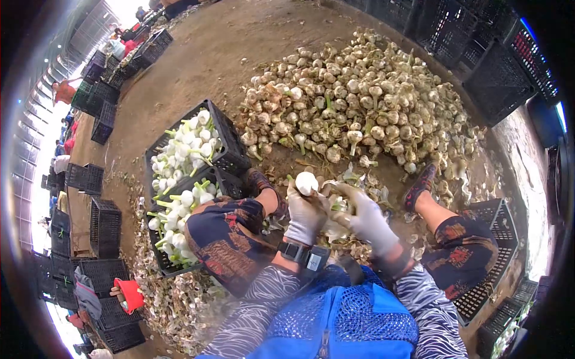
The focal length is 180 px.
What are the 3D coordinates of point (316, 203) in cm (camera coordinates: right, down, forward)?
(5.8, 5.4, 40.8)

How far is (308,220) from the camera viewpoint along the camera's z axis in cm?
36.1

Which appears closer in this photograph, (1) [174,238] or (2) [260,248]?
(2) [260,248]

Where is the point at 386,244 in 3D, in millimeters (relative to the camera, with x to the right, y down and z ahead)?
(174, 119, 291)

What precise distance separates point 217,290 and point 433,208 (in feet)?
2.756

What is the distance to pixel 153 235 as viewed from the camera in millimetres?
609

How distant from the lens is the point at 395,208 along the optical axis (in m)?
0.643

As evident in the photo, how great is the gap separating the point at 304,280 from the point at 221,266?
0.548 feet

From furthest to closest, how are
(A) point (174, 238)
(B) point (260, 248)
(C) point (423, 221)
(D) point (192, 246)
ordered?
(C) point (423, 221) → (A) point (174, 238) → (B) point (260, 248) → (D) point (192, 246)

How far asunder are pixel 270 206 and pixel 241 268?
1.088ft

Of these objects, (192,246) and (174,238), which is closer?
(192,246)

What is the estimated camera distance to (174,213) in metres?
0.566

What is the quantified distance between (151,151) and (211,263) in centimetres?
73.2

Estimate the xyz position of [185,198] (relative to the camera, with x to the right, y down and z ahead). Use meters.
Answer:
(-0.372, 0.066, 0.572)

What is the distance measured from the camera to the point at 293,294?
315mm

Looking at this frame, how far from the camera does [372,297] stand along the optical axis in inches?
9.75

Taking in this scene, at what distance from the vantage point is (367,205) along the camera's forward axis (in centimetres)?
31.2

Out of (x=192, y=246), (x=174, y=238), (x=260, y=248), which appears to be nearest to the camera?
(x=192, y=246)

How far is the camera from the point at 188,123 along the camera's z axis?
0.632 meters

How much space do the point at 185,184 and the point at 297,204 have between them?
46.9cm

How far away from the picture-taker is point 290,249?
0.334m

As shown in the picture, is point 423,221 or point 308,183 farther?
point 423,221

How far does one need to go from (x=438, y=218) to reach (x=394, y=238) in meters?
0.277
